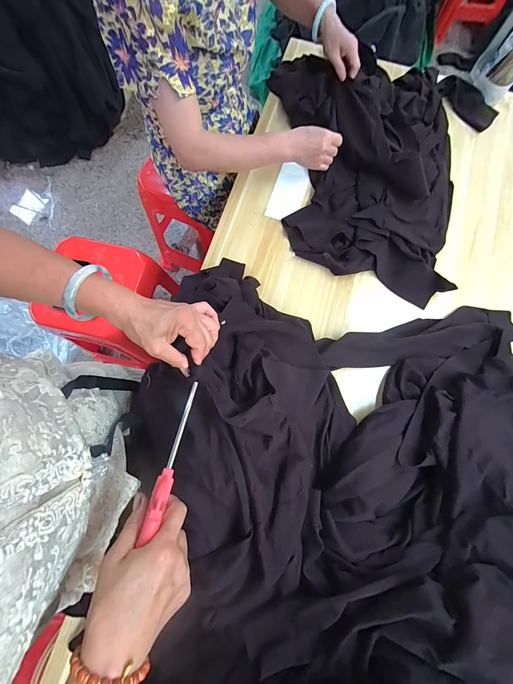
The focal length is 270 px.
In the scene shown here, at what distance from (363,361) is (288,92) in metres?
0.681

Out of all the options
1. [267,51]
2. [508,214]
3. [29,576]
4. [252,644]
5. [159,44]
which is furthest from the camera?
[267,51]

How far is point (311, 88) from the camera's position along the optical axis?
2.118 feet

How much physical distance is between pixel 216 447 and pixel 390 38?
5.911 ft

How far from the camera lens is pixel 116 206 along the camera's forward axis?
4.530ft

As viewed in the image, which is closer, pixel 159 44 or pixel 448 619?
pixel 448 619

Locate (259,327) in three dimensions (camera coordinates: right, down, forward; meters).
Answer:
(0.004, -0.024, 0.450)

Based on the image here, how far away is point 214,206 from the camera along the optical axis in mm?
794

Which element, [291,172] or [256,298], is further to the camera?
[291,172]

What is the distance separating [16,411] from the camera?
0.237 meters

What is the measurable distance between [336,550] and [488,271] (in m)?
0.648

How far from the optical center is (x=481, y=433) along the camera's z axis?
17.54 inches

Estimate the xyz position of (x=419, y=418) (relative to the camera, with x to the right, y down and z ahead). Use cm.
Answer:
(29.1, 13.8, 48.0)

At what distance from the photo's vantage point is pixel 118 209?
4.518ft

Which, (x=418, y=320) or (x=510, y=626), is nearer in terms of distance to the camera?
(x=510, y=626)

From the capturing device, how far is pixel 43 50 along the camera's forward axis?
1126mm

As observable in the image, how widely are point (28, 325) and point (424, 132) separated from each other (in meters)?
1.533

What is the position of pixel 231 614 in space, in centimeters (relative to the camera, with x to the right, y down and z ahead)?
(-3.5, 37.3, 36.7)

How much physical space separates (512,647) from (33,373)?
0.654 metres

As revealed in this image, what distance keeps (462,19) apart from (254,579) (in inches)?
105.62

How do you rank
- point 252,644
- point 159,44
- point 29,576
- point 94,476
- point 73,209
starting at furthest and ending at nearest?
1. point 73,209
2. point 159,44
3. point 252,644
4. point 94,476
5. point 29,576

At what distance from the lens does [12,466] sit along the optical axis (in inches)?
8.43

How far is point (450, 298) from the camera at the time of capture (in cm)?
59.0
